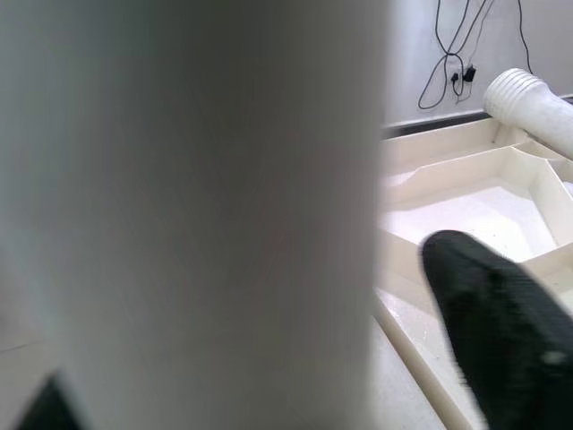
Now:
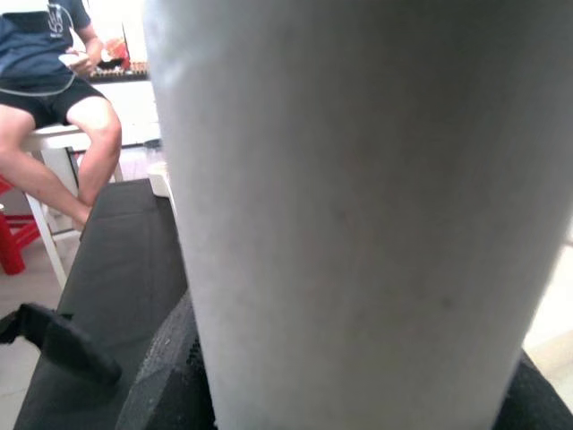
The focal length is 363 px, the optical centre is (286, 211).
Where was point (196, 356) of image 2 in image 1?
on the gripper
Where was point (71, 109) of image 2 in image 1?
out of view
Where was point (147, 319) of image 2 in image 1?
out of view
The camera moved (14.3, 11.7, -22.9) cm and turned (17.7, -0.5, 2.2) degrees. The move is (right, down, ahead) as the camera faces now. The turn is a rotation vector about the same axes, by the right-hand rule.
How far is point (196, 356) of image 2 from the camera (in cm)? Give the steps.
Same point in image 1: it moves with the camera, so can't triangulate
Depth ~ 6.5 cm
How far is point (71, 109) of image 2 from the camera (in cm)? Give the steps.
Same point in image 1: out of view, so can't triangulate
Depth ~ 105.6 cm
